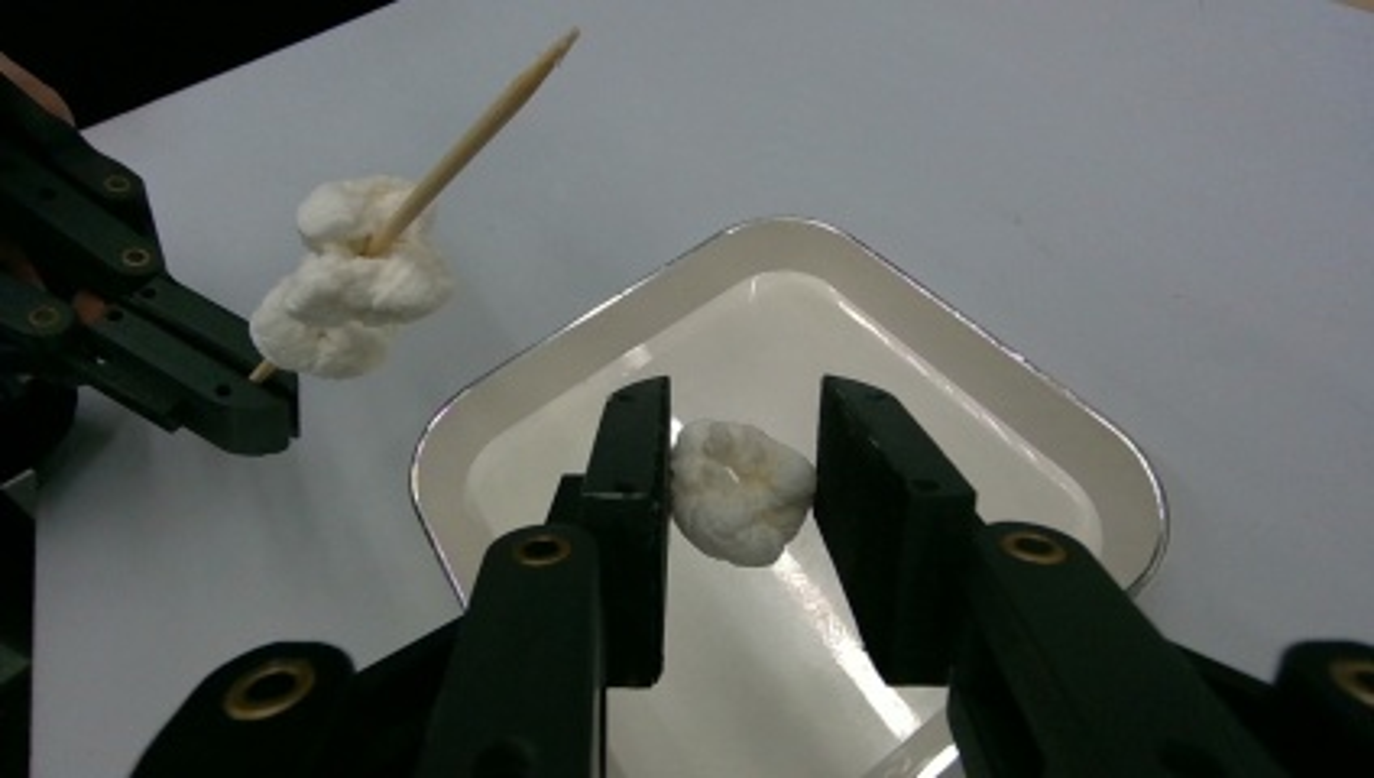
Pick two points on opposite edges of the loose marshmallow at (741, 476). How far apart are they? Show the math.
Physical size ~ 1.7 cm
Opposite edges: (708, 556), (760, 433)
Size in pixels = sqrt((760 - 708)**2 + (556 - 433)**2) = 134 px
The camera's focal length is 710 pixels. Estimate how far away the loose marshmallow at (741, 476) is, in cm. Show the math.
Distance = focal length * physical size / size in pixels = 710 * 1.7 / 134 = 9.0 cm
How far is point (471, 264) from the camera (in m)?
0.263
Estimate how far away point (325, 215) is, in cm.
13.3
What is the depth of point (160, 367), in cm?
16.1
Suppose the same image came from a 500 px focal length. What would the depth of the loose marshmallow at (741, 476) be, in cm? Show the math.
Distance = focal length * physical size / size in pixels = 500 * 1.7 / 134 = 6.3 cm
